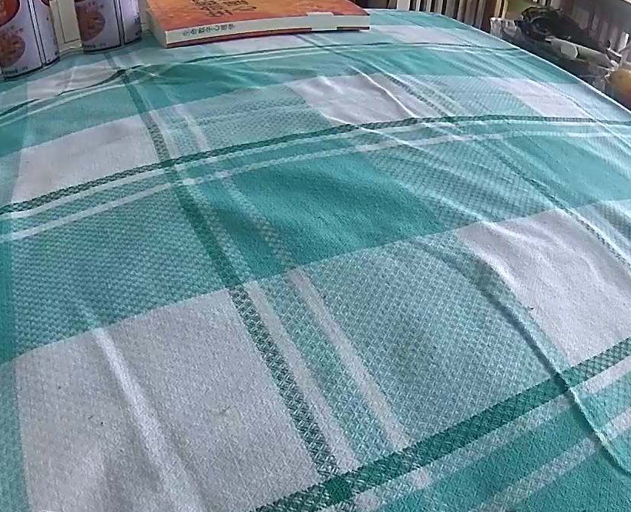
Along the viewing direction, how far away is the point at <91, 28>?
A) 28.8cm
B) 79.9cm
C) 56.9cm
D) 40.5cm
Answer:
D)
What is the depth value of the point at <82, 483>?
A) 10.2cm
B) 5.0cm
Answer:
A)
Estimate the camera's range to the point at <444, 25>.
A) 429.5cm
B) 109.2cm
C) 55.1cm
D) 216.6cm
Answer:
C)
How far from the camera would you say the point at <111, 495> is?
A) 4.6cm
B) 10.1cm
C) 22.1cm
Answer:
B)
Which one is more in the foreground, the point at <182, 211> or the point at <443, 312>?
A) the point at <182, 211>
B) the point at <443, 312>
Answer:
B)
What's the camera's distance to the point at <240, 232>?
A) 9.1cm
B) 12.9cm
C) 26.3cm
D) 18.4cm
Answer:
D)
Please determine how far apart the point at <182, 211> and the point at <82, 483> are.
A) 5.7cm
B) 12.0cm
Answer:
B)
